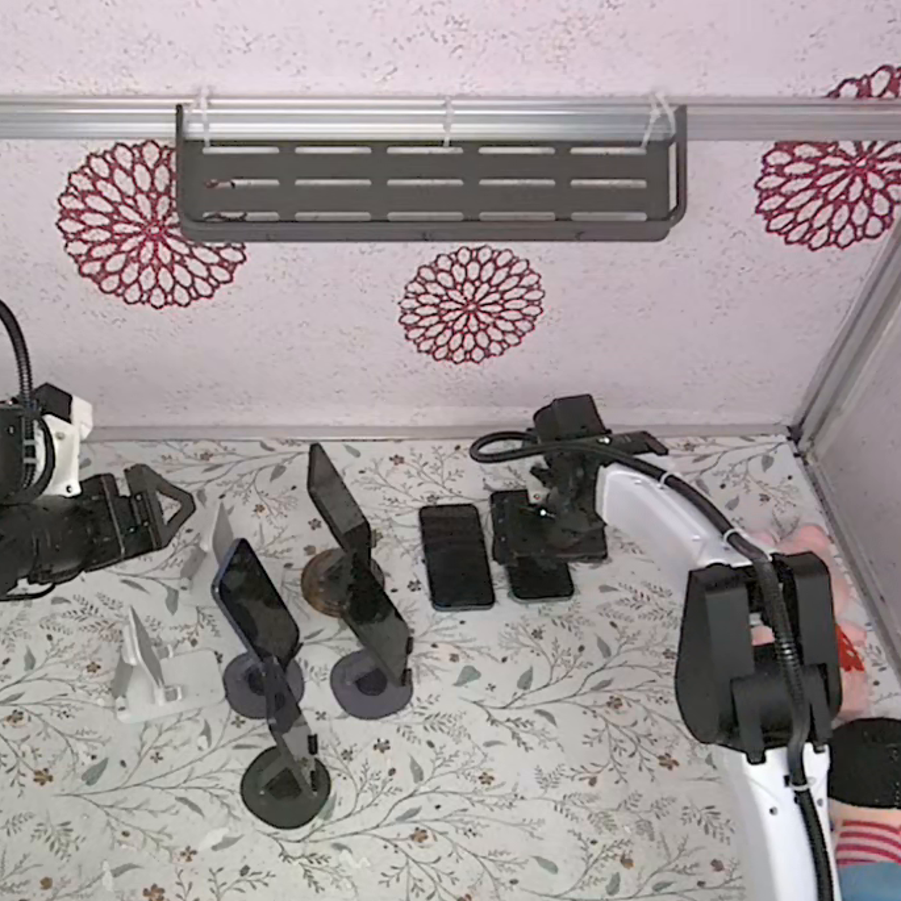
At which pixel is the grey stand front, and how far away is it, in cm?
(282, 788), 91.4 cm
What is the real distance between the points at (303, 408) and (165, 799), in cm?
54.5
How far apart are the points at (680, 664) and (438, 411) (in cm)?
62.2
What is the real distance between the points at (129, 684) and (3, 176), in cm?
53.8
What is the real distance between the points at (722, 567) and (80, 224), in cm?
74.2
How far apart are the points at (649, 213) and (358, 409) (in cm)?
43.6
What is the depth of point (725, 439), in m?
1.249
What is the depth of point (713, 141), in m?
0.996
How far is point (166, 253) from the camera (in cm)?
109.1
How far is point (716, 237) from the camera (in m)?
1.081
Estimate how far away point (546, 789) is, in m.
0.939
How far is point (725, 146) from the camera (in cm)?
99.6
